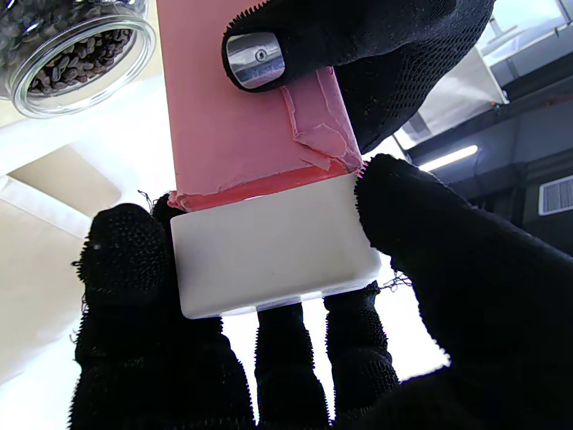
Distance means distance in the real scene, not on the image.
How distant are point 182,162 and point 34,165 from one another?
1.607 feet

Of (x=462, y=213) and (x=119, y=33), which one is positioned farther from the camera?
(x=119, y=33)

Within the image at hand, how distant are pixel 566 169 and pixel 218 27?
404.7 centimetres

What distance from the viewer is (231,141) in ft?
0.350

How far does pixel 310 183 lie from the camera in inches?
4.04

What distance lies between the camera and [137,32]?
0.207 metres

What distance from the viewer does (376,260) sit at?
9.2cm

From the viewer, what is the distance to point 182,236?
101 mm

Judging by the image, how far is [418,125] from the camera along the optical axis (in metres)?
3.142

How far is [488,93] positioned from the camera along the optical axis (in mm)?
2778

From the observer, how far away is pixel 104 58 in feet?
0.702

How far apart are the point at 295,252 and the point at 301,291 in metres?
0.011

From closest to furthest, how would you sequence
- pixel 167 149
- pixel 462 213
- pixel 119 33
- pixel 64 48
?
pixel 462 213 → pixel 64 48 → pixel 119 33 → pixel 167 149

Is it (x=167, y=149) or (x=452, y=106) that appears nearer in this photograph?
(x=167, y=149)

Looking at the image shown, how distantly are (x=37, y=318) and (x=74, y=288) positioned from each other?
0.051m

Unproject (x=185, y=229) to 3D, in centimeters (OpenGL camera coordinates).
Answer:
(-3.1, -0.5, -10.1)

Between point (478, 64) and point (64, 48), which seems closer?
point (64, 48)

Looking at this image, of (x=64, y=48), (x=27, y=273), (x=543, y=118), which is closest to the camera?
(x=64, y=48)

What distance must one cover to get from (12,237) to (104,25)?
373mm

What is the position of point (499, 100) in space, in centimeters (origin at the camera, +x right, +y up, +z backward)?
(185.1, 99.1, -280.8)

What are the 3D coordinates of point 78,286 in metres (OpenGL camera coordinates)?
(-0.280, -0.096, -0.437)

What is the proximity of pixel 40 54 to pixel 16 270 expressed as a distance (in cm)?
35.2

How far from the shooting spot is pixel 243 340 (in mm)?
543
